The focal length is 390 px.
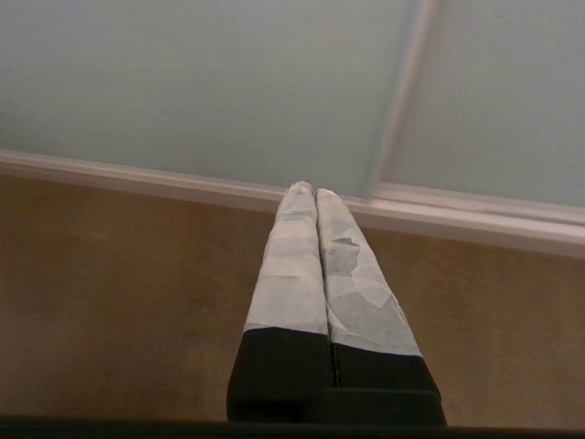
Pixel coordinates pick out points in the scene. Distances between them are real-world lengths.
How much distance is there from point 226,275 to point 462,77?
1.823ft

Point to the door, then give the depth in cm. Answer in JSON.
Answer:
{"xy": [158, 80], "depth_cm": 52.8}

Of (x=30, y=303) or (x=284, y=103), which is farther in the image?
(x=30, y=303)

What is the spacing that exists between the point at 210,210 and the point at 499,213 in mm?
566

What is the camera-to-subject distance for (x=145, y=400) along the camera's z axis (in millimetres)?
697

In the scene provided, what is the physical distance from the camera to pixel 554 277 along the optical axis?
0.798 meters

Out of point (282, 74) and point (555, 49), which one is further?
point (282, 74)

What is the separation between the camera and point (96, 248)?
2.711 feet

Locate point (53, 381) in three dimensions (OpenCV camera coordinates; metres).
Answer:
(-0.451, 0.304, 0.709)

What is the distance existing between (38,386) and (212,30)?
705mm

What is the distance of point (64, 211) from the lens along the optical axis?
2.840 ft

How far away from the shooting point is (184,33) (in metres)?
0.447

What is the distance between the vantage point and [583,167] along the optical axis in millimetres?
543

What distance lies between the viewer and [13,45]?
0.514 m

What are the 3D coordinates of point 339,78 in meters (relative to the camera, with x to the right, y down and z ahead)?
(0.055, -0.169, 0.469)

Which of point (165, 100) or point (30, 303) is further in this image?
point (30, 303)

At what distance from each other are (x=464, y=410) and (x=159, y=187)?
28.67 inches

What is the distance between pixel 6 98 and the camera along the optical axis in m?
0.631
